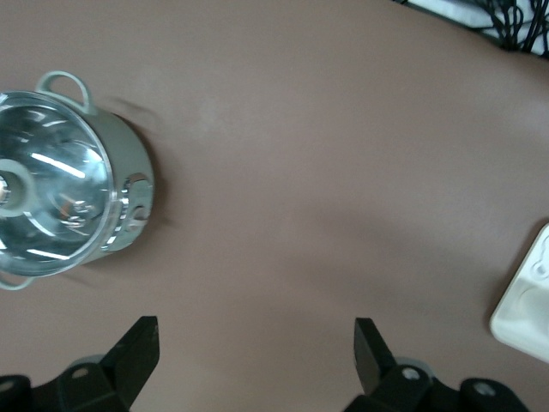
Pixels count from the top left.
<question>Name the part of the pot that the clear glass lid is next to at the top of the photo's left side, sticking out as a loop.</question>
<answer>Handle</answer>
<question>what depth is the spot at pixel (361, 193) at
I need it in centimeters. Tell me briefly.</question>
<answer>Looks like 54.1 cm.</answer>
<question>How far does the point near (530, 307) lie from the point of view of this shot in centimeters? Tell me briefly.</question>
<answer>It's 53.6 cm away.</answer>
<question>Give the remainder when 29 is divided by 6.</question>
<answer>The remainder is 5</answer>
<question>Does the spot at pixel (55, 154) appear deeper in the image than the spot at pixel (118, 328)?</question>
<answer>no</answer>
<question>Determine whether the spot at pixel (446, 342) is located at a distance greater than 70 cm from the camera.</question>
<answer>no</answer>
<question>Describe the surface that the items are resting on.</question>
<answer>A plain beige-brown surface</answer>
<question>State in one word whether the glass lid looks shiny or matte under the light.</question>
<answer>Shiny</answer>
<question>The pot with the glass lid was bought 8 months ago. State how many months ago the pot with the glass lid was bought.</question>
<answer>The pot was bought 8 months ago.</answer>
